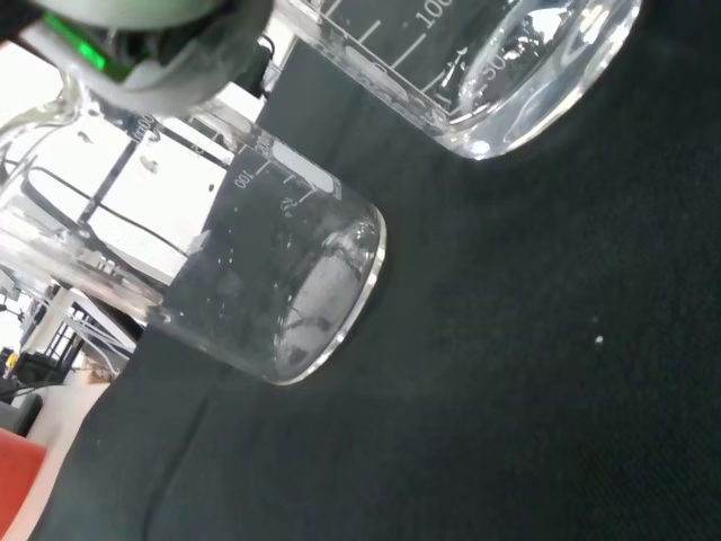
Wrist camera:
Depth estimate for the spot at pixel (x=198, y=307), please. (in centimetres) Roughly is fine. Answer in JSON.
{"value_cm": 19}
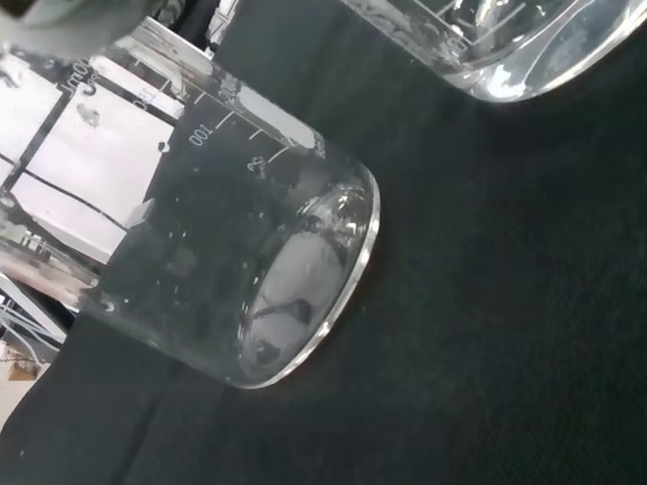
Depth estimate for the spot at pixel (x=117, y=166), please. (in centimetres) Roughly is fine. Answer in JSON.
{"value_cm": 16}
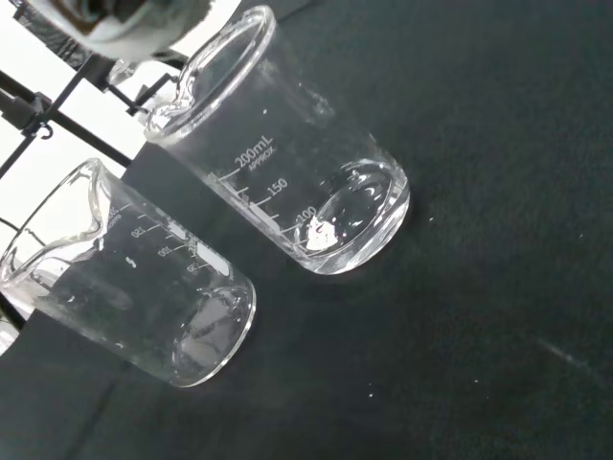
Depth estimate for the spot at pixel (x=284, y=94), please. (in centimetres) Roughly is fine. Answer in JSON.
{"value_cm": 22}
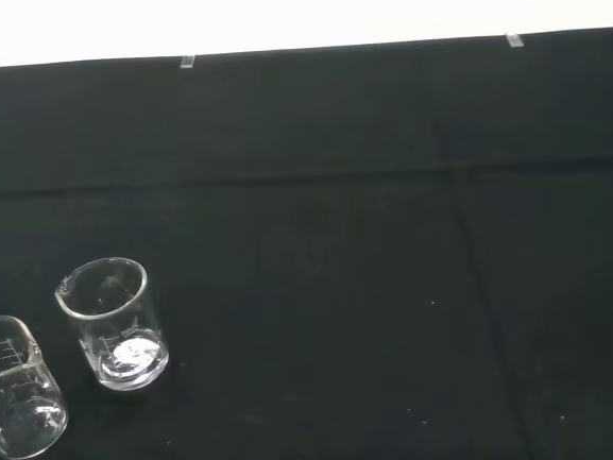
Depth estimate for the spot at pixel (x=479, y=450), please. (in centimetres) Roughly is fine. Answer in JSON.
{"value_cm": 50}
